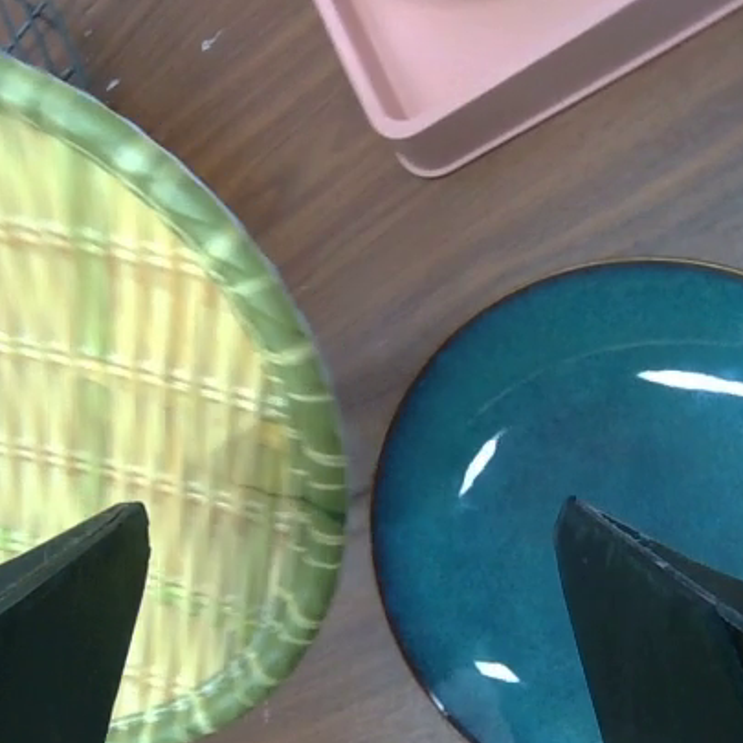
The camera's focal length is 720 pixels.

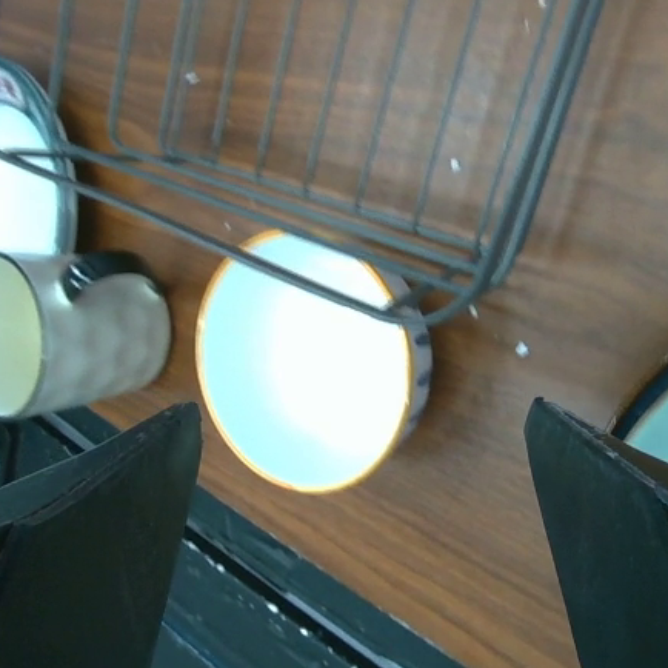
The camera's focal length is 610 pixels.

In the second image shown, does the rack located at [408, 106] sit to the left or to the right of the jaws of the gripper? Right
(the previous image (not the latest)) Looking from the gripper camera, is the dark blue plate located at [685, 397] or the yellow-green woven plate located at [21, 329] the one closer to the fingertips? The yellow-green woven plate
